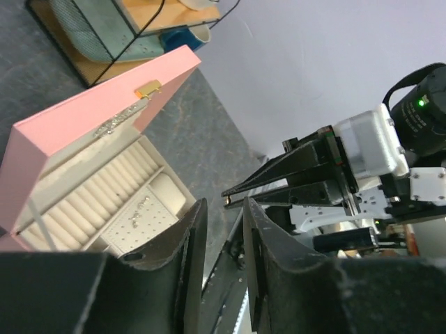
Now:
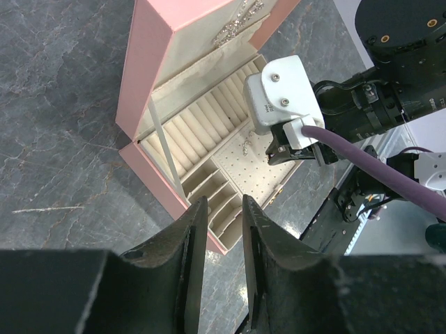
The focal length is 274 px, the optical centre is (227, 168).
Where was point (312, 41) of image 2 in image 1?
[193, 115]
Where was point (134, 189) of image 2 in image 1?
hidden
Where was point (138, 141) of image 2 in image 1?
[17, 233]
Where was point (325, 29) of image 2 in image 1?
[203, 105]
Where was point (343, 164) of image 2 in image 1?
[232, 217]
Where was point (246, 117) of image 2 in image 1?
[134, 191]
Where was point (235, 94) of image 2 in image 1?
[122, 172]
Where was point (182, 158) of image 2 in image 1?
[69, 241]
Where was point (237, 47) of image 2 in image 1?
[119, 133]
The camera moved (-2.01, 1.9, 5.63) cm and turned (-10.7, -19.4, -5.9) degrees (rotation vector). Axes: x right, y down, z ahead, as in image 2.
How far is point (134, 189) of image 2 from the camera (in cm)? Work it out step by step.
Same point in image 1: hidden, so can't triangulate
Estimated depth: about 35.7 cm
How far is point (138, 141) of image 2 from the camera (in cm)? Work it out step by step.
Same point in image 1: (17, 233)
Lens distortion: small
Without the rotation = (17, 233) rotated by (10.7, 19.4, 5.9) degrees = (138, 160)
Disparity in y = 160 - 141 = 19 px
Pixels from centre = 160 - 168 = -8 px
Depth = (focal length * move down - pixels from centre * move ahead) / disparity = (274 * 1.9 - (-8) * 5.63) / 19 = (520.6 - (-45.04)) / 19 = 565.64 / 19 = 29.8 cm
